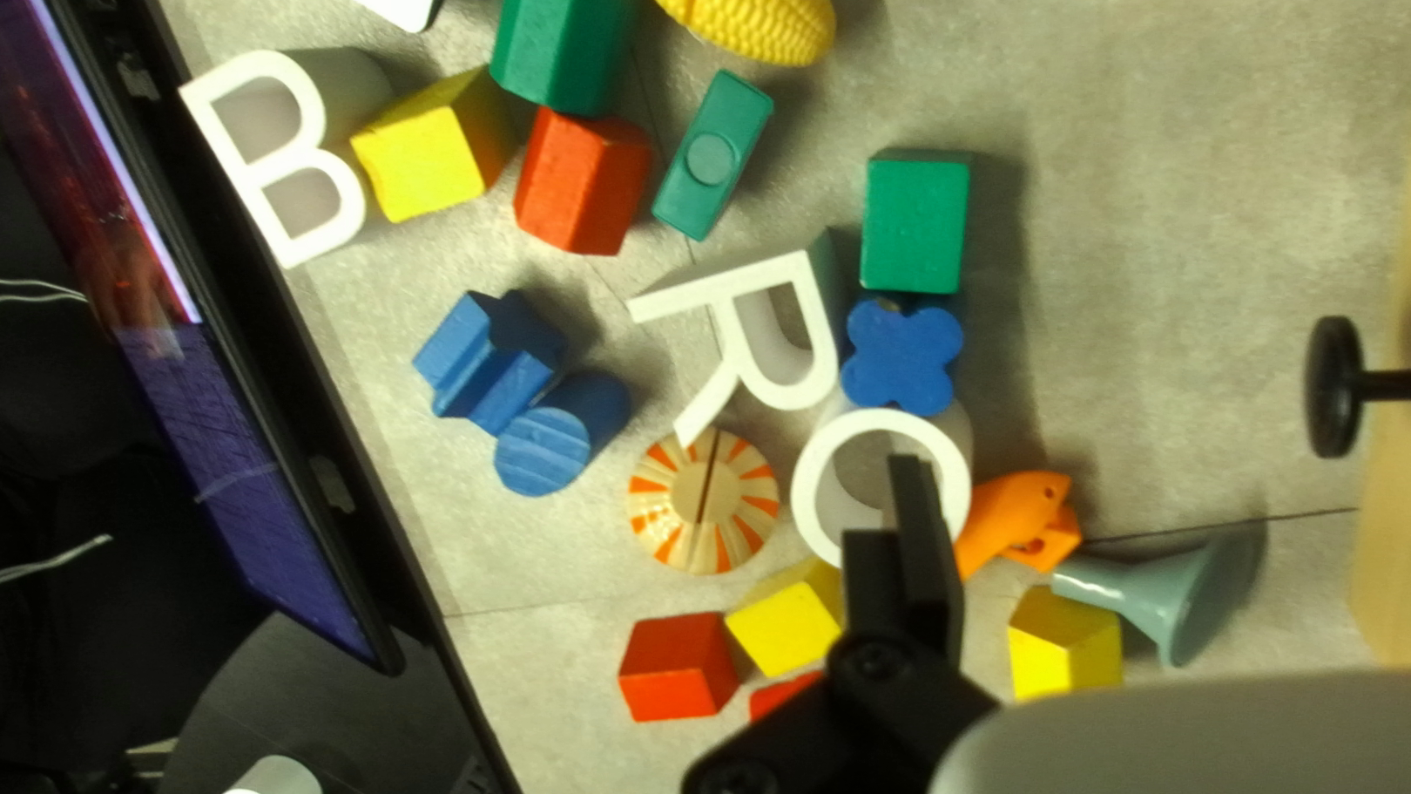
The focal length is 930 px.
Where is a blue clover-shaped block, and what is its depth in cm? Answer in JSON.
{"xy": [908, 338], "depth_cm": 29.5}
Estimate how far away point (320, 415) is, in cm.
39.7
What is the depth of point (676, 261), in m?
0.342
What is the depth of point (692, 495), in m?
0.333
